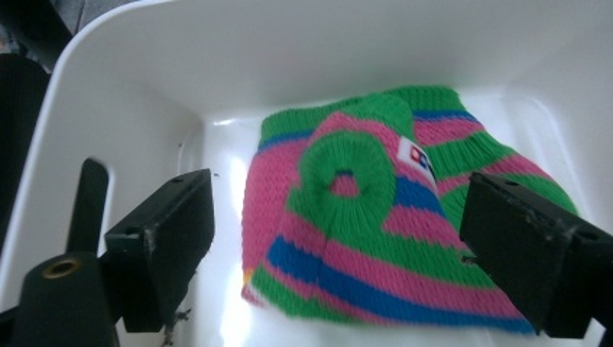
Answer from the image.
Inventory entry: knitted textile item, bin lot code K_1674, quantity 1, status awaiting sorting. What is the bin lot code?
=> K_1674
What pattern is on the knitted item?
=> colorful horizontal stripes
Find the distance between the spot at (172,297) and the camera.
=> That's 0.073 m.
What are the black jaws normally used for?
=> gripping
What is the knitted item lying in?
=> tub
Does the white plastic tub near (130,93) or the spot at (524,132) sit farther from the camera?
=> It's the spot at (524,132).
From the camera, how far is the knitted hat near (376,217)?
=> Close to 0.161 m.
